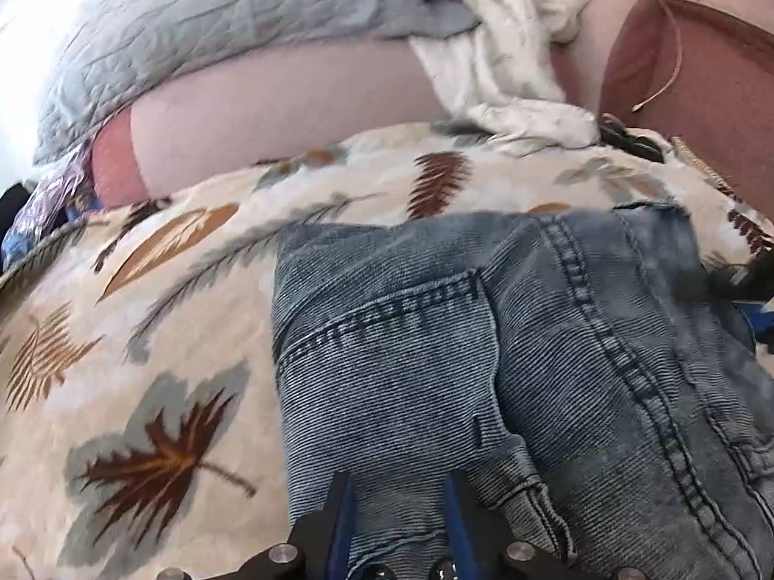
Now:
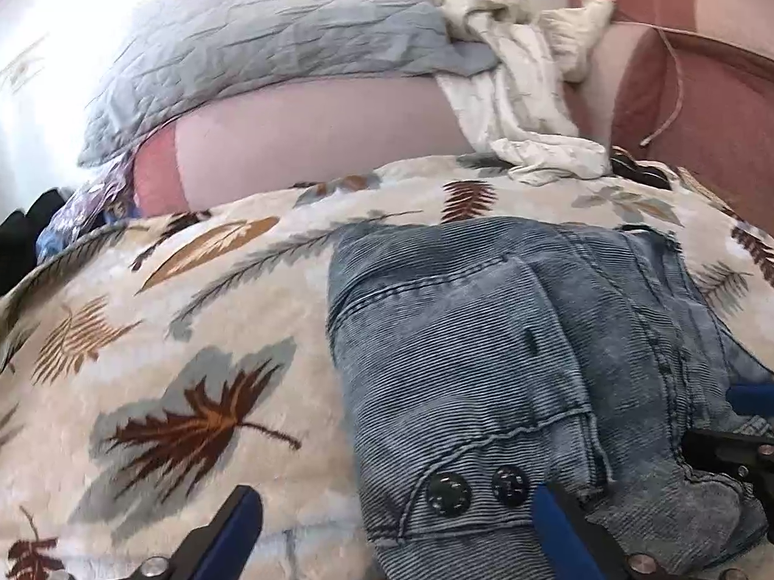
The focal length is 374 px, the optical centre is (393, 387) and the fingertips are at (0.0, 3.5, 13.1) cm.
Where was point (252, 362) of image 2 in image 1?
[206, 391]
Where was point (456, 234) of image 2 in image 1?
[407, 245]
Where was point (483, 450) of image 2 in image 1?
[423, 544]
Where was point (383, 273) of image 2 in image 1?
[326, 299]
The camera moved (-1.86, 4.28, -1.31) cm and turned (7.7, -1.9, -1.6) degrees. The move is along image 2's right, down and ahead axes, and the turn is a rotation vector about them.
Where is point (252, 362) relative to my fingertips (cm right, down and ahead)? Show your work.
Match in image 1: (206, 391)
Lens distortion: noticeable, but triangulation still works here
Without the rotation = (206, 391) rotated by (-7.7, 1.9, 1.6) degrees = (219, 436)
Disparity in y = 436 - 362 = 74 px
Pixels from centre = 436 - 387 = 49 px
Depth = (focal length * move down - pixels from centre * move ahead) / disparity = (374 * 4.28 - 49 * (-1.31)) / 74 = (1600.72 - (-64.19)) / 74 = 1664.91 / 74 = 22.5 cm
Right of the camera ≈ -8.9 cm
Down from the camera ≈ -1.6 cm
From the fingertips = (right, down, depth) - fingertips = (-8.9, -1.6, 22.5) - (0.0, 3.5, 13.1) = (-8.9, -5.1, 9.4) cm
Between the fingers? no
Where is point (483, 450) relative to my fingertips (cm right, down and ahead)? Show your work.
Match in image 1: (423, 544)
Lens distortion: small
Without the rotation = (423, 544) rotated by (-7.7, 1.9, 1.6) degrees = (433, 609)
Disparity in y = 609 - 450 = 159 px
Pixels from centre = 609 - 387 = 222 px
Depth = (focal length * move down - pixels from centre * move ahead) / disparity = (374 * 4.28 - 222 * (-1.31)) / 159 = (1600.72 - (-290.82)) / 159 = 1891.54 / 159 = 11.9 cm
Right of the camera = (x - centre x) * depth / focal length = (483 - 393) * 11.9 / 374 = 2.9 cm
Down from the camera = (y - centre y) * depth / focal length = (450 - 387) * 11.9 / 374 = 2.0 cm
From the fingertips = (right, down, depth) - fingertips = (2.9, 2.0, 11.9) - (0.0, 3.5, 13.1) = (2.9, -1.5, -1.2) cm
Between the fingers? maybe
